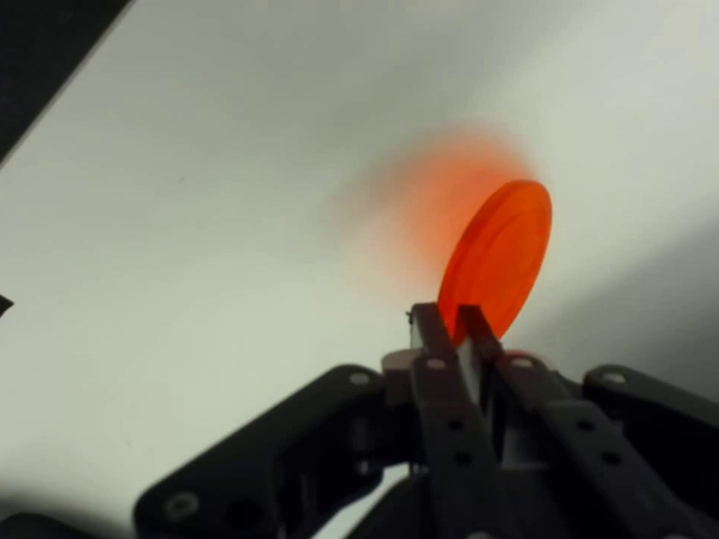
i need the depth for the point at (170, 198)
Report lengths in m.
0.197 metres.
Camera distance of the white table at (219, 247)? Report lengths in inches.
About 8.3 inches from the camera.
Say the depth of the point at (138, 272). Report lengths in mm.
The camera is 214 millimetres from the point at (138, 272).
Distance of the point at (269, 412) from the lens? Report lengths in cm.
The point at (269, 412) sits about 11.0 centimetres away.
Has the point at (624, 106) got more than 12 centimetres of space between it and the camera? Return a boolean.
true
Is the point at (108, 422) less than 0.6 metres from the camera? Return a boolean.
true
